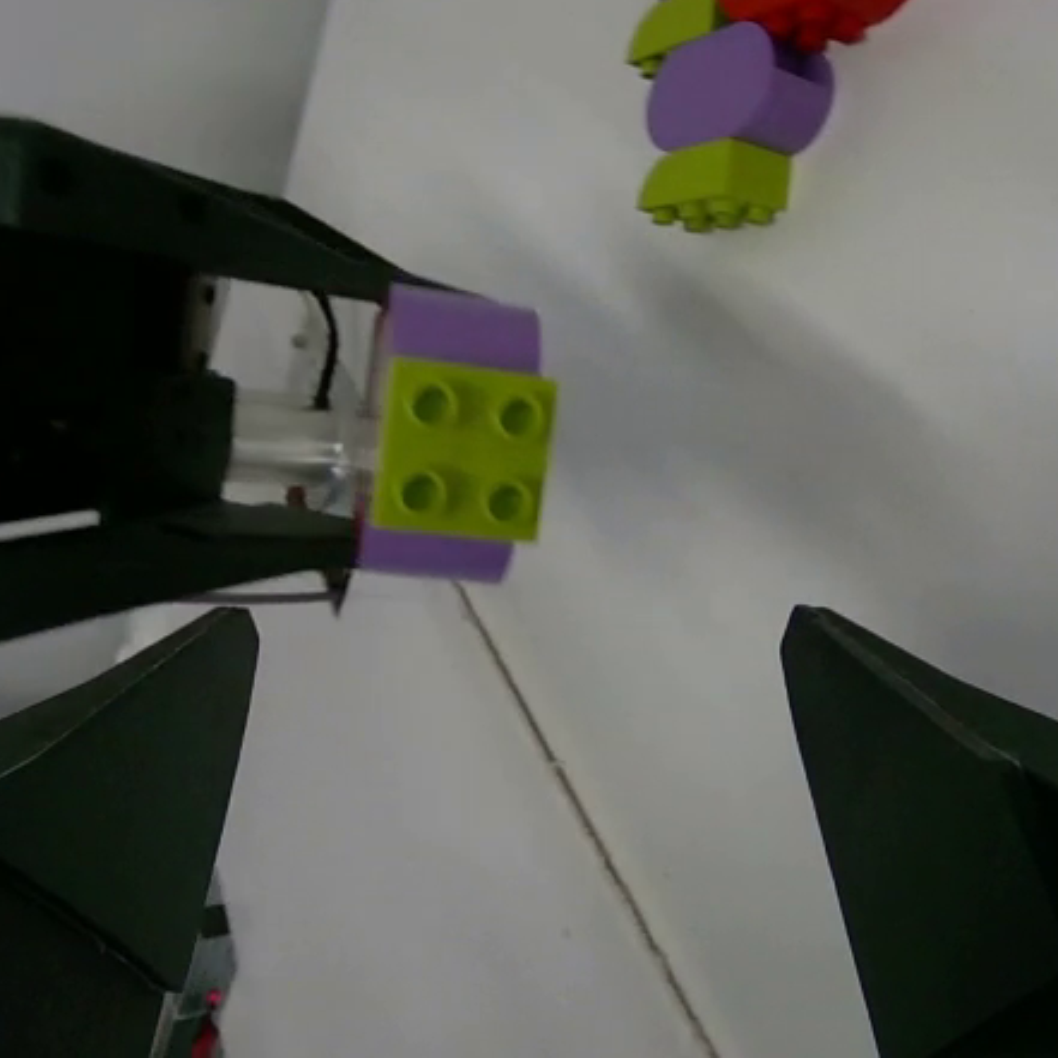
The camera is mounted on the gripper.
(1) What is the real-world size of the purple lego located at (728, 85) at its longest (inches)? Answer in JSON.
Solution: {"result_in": 2.6}
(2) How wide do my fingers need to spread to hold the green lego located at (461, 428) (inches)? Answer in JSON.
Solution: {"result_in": 1.2}
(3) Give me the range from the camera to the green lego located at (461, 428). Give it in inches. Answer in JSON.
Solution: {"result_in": 6.9}
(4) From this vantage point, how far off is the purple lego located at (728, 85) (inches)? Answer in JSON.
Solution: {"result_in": 12.5}
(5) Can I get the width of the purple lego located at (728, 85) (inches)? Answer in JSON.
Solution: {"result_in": 1.5}
